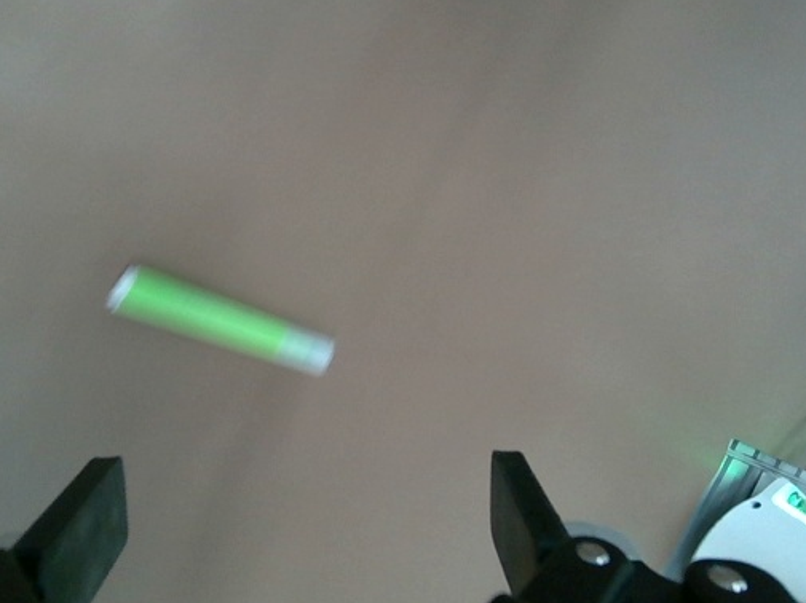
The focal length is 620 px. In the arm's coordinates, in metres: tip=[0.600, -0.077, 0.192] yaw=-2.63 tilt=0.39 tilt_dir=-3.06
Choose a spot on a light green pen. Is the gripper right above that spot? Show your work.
Light green pen: pixel (150, 297)
Where the gripper would land: (204, 263)
Offset right in the picture ≈ -0.031 m
Offset up in the picture ≈ -0.012 m
Picture right, in the arm's axes = (cos(yaw), sin(yaw)) = (cos(-2.63), sin(-2.63)) = (-0.872, -0.490)
Picture up, in the arm's axes = (-sin(yaw), cos(yaw)) = (0.490, -0.872)
Move = offset right × picture right + offset up × picture up = -0.031 × (-0.872, -0.490) + (-0.012) × (0.490, -0.872) = (0.021, 0.026) m
Target = tip + move = (0.600, -0.077) + (0.021, 0.026) = (0.621, -0.051) m
Distance to move = √(0.021² + 0.026²) = 0.033 m
Lined up (within 0.02 m)? 0.033 ≥ 0.02, so no
